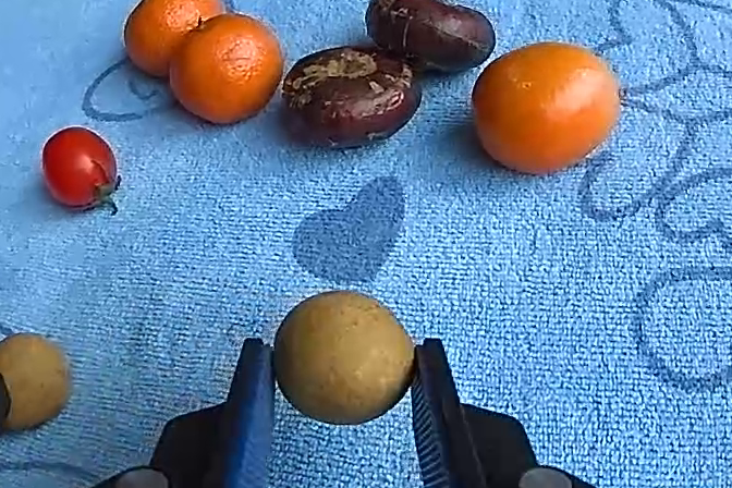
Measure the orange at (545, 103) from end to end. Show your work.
Physical span ~ 3.5 cm
Opposite edges: (526, 45), (566, 166)
Span in pixels = sqrt((566 - 526)**2 + (166 - 45)**2) = 127 px
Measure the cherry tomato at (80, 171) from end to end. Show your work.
Physical span ~ 2.7 cm
Opposite edges: (80, 127), (80, 208)
Span in pixels = 208 - 127 = 81 px
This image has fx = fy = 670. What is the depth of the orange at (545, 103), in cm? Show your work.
Distance = focal length * physical span / span in pixels = 670 * 3.5 / 127 = 18.5 cm
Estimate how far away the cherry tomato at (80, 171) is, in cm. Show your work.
Distance = focal length * physical span / span in pixels = 670 * 2.7 / 81 = 22.3 cm
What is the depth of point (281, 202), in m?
0.20
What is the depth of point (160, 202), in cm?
21.5
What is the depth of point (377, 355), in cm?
10.9
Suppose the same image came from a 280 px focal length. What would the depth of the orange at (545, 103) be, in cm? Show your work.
Distance = focal length * physical span / span in pixels = 280 * 3.5 / 127 = 7.7 cm
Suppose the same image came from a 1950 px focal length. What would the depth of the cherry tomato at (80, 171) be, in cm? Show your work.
Distance = focal length * physical span / span in pixels = 1950 * 2.7 / 81 = 65.0 cm
